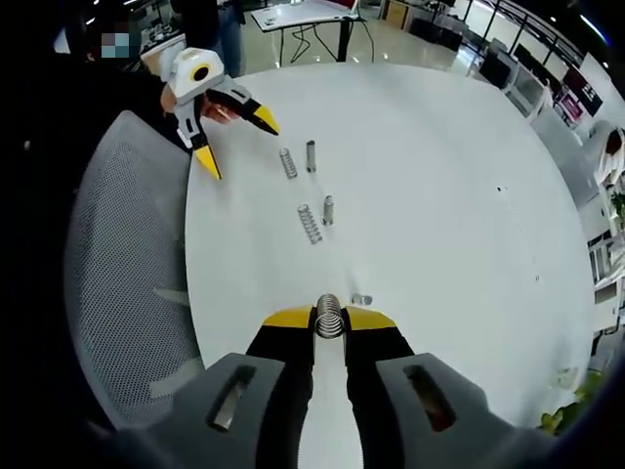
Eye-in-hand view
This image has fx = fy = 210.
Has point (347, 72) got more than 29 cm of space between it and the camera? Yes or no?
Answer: yes
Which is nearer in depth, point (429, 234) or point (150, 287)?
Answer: point (150, 287)
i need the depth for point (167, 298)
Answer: 22.3 cm
